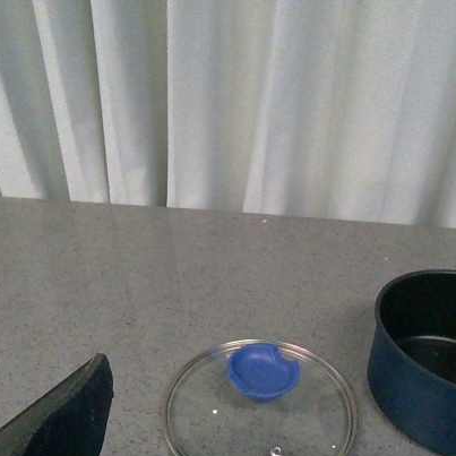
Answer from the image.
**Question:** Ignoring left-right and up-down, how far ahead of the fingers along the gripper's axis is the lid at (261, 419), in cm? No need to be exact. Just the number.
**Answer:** 20

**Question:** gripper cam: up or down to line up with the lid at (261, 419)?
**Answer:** down

